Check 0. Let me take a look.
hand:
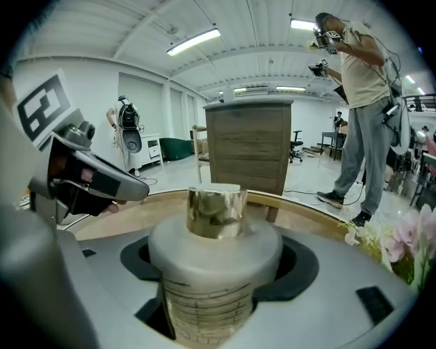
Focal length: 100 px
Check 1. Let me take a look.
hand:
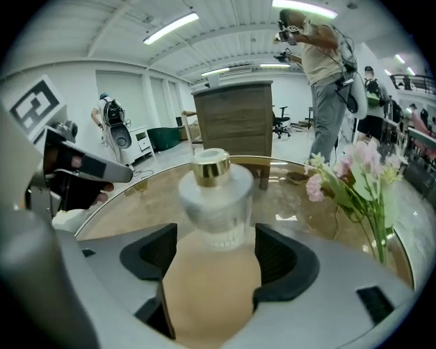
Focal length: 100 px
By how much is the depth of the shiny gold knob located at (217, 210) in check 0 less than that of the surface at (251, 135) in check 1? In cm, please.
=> 55.0cm.
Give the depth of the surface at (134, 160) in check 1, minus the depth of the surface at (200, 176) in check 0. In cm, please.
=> 150.1cm.
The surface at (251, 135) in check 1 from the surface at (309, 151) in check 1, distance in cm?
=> 146.8cm.
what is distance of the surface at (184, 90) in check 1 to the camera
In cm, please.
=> 391.9cm.
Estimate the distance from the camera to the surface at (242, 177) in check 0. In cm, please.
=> 61.9cm.
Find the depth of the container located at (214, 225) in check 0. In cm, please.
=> 6.3cm.
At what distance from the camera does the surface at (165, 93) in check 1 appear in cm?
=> 306.8cm.
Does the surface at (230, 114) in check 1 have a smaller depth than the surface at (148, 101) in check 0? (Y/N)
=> Y.
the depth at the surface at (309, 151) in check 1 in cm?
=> 135.9cm.
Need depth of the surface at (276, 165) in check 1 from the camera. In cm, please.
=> 25.5cm.
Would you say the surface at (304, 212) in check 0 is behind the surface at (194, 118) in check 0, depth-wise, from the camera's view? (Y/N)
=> N.
